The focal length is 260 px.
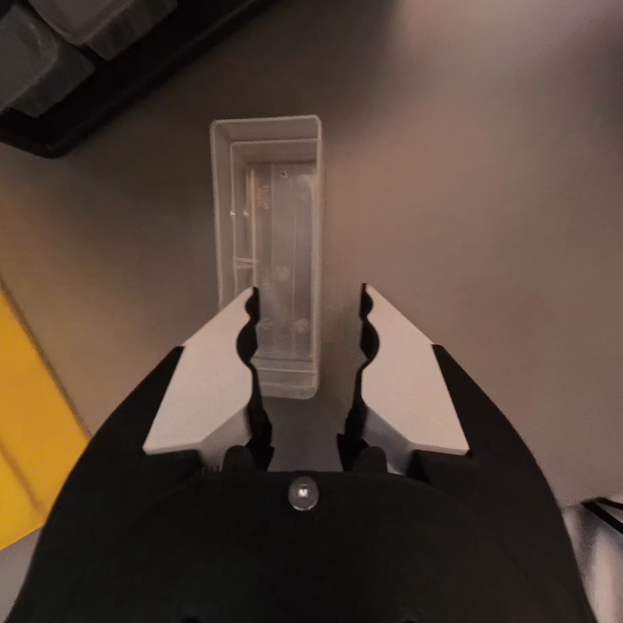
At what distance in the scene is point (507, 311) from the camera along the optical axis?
0.16 metres

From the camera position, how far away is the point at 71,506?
52mm

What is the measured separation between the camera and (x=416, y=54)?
5.83 inches

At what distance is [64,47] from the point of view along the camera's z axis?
0.444 ft

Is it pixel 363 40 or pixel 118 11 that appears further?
pixel 363 40

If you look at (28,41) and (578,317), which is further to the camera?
(578,317)

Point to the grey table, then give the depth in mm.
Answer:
(472, 202), 156 mm

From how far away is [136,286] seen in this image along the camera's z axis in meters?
0.20

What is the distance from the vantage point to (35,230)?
0.649 ft

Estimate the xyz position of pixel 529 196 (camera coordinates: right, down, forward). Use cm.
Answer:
(12.7, -6.7, 15.2)

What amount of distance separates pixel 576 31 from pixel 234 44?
18.8 cm

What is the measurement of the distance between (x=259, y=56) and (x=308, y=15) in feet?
0.12

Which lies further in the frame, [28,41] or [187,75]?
[187,75]

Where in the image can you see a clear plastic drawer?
(279,202)

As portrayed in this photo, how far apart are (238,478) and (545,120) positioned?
221mm

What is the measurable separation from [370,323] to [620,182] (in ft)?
0.56

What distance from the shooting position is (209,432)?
0.212 feet

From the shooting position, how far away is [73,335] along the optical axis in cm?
20.9

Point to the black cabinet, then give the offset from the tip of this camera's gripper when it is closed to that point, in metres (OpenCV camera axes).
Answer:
(40,84), offset (-0.150, -0.112, -0.008)

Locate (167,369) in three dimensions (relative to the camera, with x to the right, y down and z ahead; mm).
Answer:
(-45, 18, 83)
